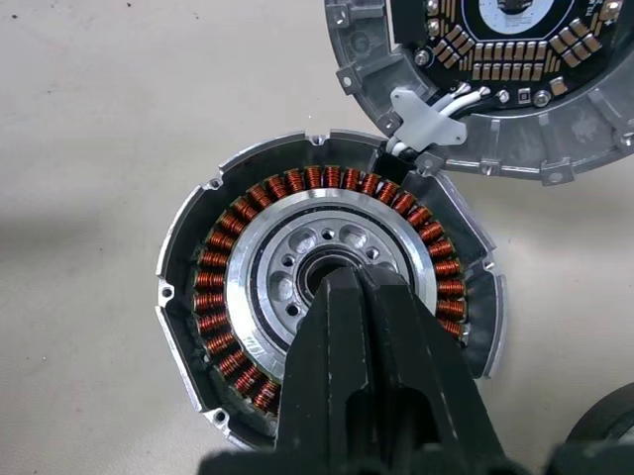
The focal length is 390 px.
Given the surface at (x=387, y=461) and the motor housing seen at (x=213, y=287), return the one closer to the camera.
The surface at (x=387, y=461)

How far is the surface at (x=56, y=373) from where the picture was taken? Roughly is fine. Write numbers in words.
One hundred seventeen millimetres

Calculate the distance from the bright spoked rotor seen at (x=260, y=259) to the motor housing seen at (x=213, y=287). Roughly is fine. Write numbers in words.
Fifteen millimetres

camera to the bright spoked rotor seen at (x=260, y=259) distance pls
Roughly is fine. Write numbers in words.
One hundred ten millimetres

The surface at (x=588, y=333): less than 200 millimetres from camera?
Yes

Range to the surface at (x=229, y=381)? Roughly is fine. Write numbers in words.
One hundred one millimetres

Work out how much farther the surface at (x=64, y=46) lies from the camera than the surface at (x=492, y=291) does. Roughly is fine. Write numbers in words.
Sixty-two millimetres

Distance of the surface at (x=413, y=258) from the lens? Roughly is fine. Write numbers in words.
One hundred twelve millimetres

